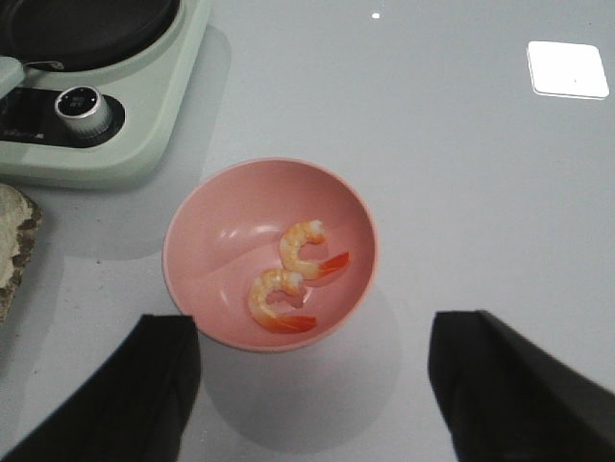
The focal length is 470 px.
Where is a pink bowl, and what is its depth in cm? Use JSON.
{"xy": [225, 231], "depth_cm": 34.0}
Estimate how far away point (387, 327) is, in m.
0.331
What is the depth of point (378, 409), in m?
0.305
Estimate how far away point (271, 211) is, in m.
0.350
